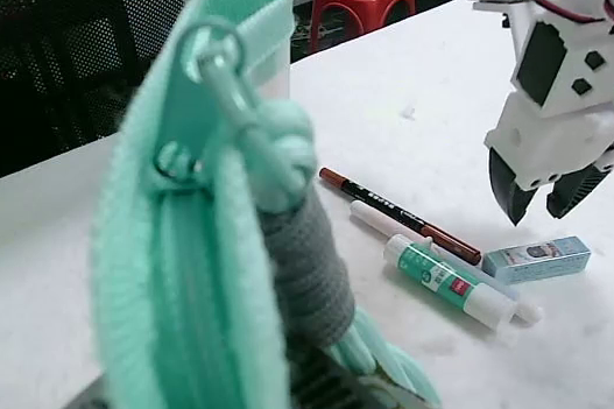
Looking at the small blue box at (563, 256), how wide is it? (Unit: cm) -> 2.3
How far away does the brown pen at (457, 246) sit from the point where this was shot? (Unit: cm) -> 35.8
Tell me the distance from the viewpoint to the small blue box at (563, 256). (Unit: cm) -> 32.8
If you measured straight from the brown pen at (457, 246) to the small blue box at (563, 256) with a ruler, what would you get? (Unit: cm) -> 6.2
